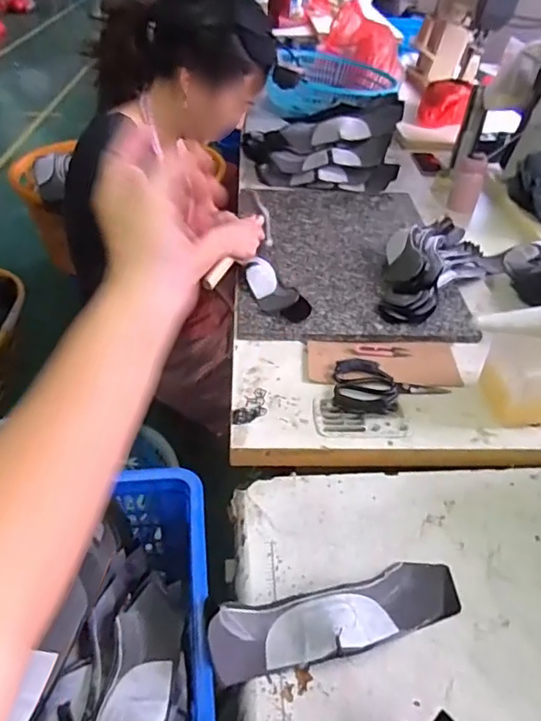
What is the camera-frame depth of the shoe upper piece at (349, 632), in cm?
61.1
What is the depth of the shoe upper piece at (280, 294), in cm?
101.0
